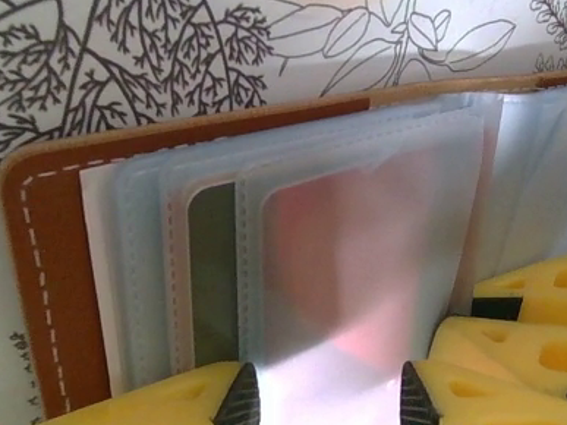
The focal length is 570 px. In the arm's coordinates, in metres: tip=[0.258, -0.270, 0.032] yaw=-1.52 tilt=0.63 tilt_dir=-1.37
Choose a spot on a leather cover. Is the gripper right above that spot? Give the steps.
Leather cover: at (38, 179)
Spot straight below the gripper: (293, 354)
Error right in the picture ≈ -0.035 m
Error up in the picture ≈ 0.040 m
Picture right, in the arm's axes = (cos(yaw), sin(yaw)) = (cos(-1.52), sin(-1.52)) = (0.051, -0.999)
Picture up, in the arm's axes = (-sin(yaw), cos(yaw)) = (0.999, 0.051)
Move = error right × picture right + error up × picture up = -0.035 × (0.051, -0.999) + 0.040 × (0.999, 0.051) = (0.038, 0.037) m
Target = tip + move = (0.258, -0.270) + (0.038, 0.037) = (0.296, -0.233) m
Length of the move = √(0.038² + 0.037²) = 0.053 m
Lined up (within 0.02 m)? 0.053 ≥ 0.02, so no
